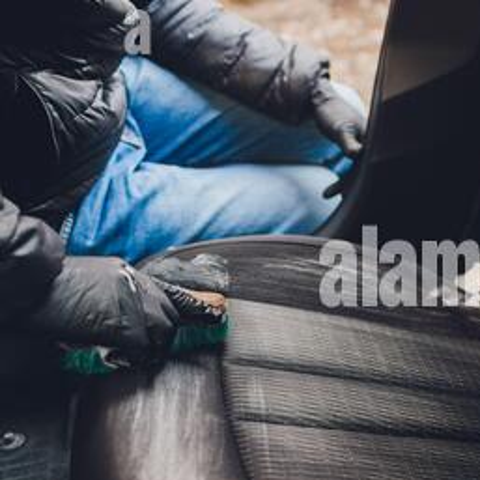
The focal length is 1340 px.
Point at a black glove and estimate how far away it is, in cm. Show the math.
Location: (107, 310)
Edge pixels: (47, 296), (176, 325)
Span in pixels = √((176 − 47)² + (325 − 296)²) = 132 px
Real span ≈ 14.4 cm
Distance = focal length × real span / span in pixels = 1340 × 14.4 / 132 = 146.2 cm
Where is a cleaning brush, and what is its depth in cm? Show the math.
Location: (185, 340)
Edge pixels: (66, 370), (226, 307)
Span in pixels = √((226 − 66)² + (370 − 307)²) = 172 px
Real span ≈ 19.0 cm
Distance = focal length × real span / span in pixels = 1340 × 19.0 / 172 = 148.0 cm
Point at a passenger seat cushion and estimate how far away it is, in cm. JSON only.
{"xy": [342, 404], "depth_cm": 145.9}
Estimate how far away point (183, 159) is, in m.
1.851
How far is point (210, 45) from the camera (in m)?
1.833
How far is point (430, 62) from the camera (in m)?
1.627
